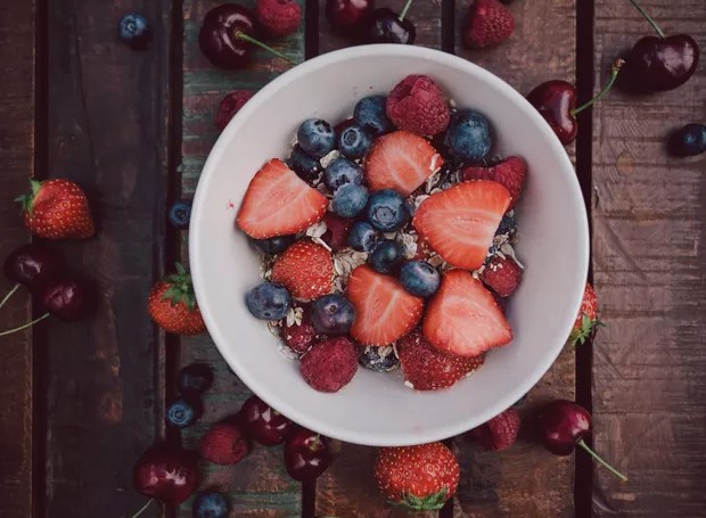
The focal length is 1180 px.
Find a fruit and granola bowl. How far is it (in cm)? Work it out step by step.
Pixel: (388, 244)
Endpoints: (276, 80), (501, 408)
Span in pixels = sqrt((501 - 276)^2 + (408 - 80)^2) = 398 px
Physical span: about 14.5 cm
Depth = focal length * physical span / span in pixels = 1180 * 14.5 / 398 = 43.0 cm
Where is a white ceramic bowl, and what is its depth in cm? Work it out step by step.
Pixel: (380, 391)
Endpoints: (210, 158), (565, 339)
Span in pixels = sqrt((565 - 210)^2 + (339 - 158)^2) = 398 px
Physical span: about 14.4 cm
Depth = focal length * physical span / span in pixels = 1180 * 14.4 / 398 = 42.7 cm
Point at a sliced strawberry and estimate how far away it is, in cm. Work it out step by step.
Pixel: (462, 221)
Endpoints: (432, 247), (503, 187)
Span in pixels = sqrt((503 - 432)^2 + (247 - 187)^2) = 93 px
Physical span: about 3.4 cm
Depth = focal length * physical span / span in pixels = 1180 * 3.4 / 93 = 43.1 cm
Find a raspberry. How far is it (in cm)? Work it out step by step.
Pixel: (418, 106)
Endpoints: (393, 89), (448, 124)
Span in pixels = sqrt((448 - 393)^2 + (124 - 89)^2) = 65 px
Physical span: about 2.3 cm
Depth = focal length * physical span / span in pixels = 1180 * 2.3 / 65 = 41.8 cm
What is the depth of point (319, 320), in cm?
42.7
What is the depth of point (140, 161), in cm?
48.6
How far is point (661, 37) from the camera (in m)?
0.470
